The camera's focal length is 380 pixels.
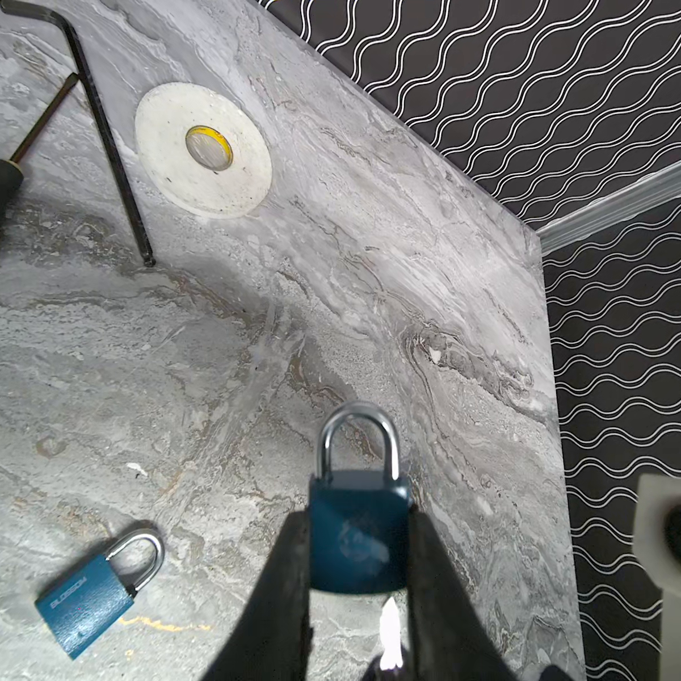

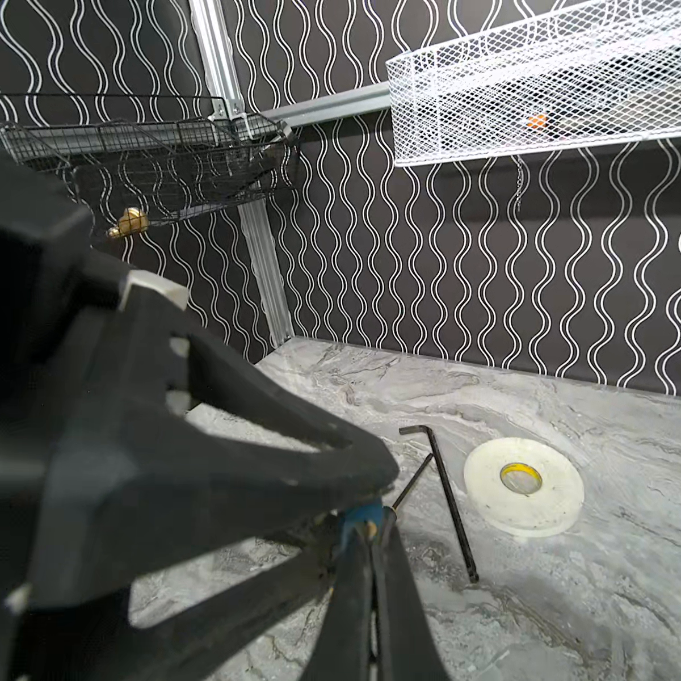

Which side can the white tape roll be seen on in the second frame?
Right

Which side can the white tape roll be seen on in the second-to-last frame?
Left

